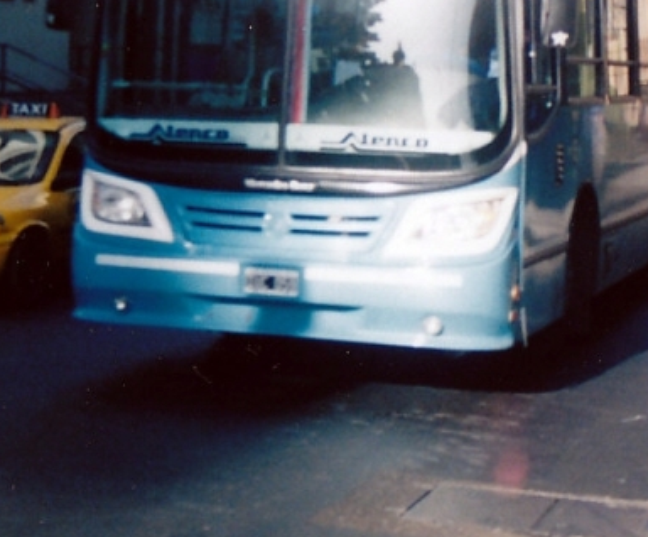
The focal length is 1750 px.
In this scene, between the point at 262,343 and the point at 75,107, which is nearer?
the point at 262,343

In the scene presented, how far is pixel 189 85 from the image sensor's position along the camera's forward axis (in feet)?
30.3

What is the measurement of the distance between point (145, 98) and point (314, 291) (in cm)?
143

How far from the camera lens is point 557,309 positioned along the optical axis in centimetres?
1013

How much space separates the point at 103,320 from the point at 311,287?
1.20 meters

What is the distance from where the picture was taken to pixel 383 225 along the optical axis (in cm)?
892

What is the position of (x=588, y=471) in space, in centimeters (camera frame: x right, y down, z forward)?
(120, 92, 795)

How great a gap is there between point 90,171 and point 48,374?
1.30 metres

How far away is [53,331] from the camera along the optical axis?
38.2 feet

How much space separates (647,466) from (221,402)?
2.37m

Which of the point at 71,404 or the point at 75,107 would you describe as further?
the point at 75,107

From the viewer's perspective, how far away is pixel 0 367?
10232 mm

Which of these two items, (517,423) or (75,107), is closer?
(517,423)

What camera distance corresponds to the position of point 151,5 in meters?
9.33

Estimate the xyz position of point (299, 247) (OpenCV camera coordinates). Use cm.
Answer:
(-13, -11, 899)

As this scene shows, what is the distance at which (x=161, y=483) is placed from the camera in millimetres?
7406

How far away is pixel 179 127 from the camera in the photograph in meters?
9.23

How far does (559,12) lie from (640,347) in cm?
317

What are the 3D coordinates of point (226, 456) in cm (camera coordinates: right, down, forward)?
(-44, 85, 798)

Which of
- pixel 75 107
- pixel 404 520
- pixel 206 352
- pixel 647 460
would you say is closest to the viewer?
pixel 404 520

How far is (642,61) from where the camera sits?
1275 centimetres

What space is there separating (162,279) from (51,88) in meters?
28.4

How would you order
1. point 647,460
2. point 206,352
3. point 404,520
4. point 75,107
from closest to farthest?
1. point 404,520
2. point 647,460
3. point 206,352
4. point 75,107
